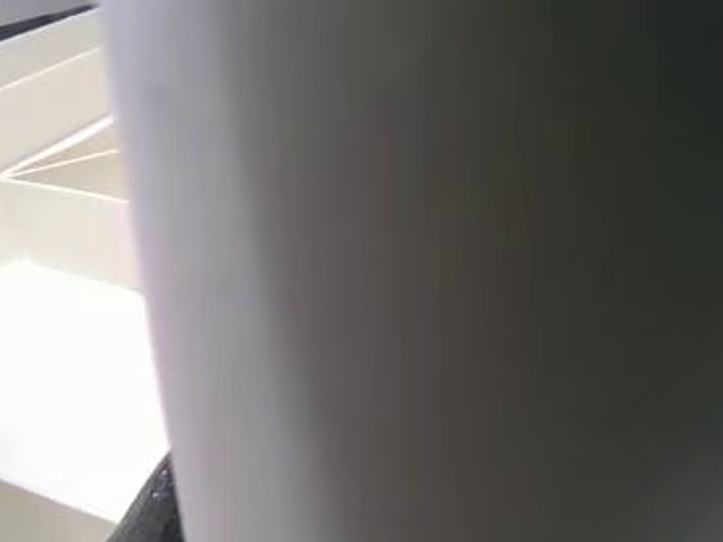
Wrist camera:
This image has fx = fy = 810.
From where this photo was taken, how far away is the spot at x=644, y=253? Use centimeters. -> 4.7 cm
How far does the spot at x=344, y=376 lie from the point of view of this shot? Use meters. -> 0.053 m
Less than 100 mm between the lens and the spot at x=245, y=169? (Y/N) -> Y
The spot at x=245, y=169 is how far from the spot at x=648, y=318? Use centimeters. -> 2.7 cm
